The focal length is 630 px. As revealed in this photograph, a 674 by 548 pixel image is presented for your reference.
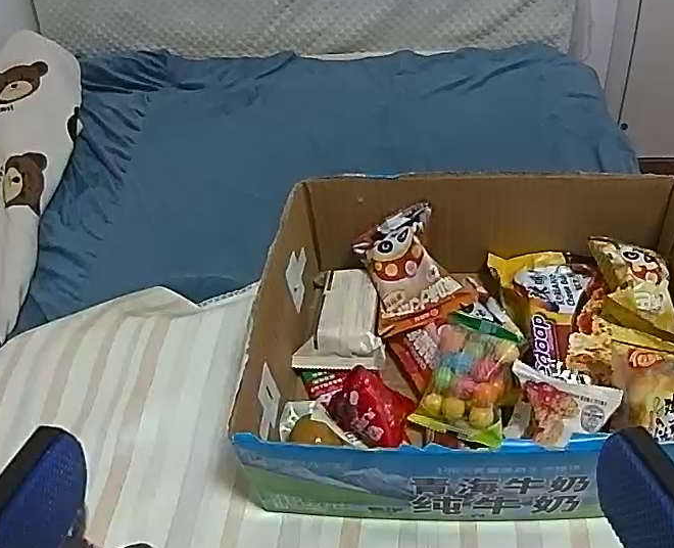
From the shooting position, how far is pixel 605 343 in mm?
442

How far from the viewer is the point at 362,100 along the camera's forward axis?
141.5 centimetres

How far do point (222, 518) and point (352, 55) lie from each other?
1.412 meters

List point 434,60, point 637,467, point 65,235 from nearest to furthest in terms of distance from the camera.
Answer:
point 637,467
point 65,235
point 434,60

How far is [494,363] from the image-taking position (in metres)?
0.426

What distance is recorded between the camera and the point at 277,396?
446mm

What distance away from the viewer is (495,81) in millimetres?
1429

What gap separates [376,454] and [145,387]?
22.0 centimetres

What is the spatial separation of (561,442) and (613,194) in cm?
21.8

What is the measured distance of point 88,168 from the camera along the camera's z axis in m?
1.279

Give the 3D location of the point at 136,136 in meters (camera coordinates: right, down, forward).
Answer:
(-0.459, -0.311, 1.358)

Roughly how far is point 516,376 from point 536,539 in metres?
0.114

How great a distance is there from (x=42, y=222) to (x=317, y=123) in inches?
24.73

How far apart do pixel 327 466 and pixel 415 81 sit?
1264 mm

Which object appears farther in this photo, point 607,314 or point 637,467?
point 607,314

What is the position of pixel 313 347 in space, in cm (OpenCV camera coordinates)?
(-1.9, 5.7, 48.4)

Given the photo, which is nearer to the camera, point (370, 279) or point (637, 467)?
point (637, 467)

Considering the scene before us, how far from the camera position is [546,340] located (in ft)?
1.466

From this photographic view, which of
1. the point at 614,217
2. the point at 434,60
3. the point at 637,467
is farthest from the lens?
the point at 434,60

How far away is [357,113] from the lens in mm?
1379

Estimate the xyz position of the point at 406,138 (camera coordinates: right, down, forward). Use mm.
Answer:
(148, -285, 1296)

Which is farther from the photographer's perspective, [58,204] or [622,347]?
[58,204]

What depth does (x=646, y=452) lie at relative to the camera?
0.095 metres
